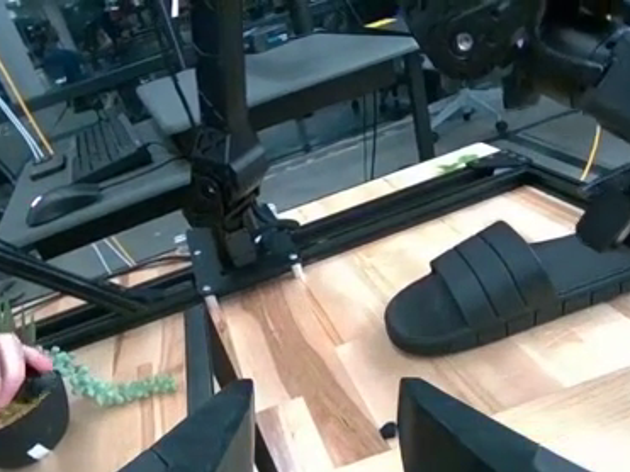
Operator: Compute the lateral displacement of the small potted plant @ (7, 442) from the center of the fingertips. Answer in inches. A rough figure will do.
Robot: Left by 10 inches.
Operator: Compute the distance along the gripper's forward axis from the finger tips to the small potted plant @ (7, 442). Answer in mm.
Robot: 298 millimetres.
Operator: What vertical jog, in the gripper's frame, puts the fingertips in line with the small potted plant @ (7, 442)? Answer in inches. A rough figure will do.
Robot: Down by 8 inches.
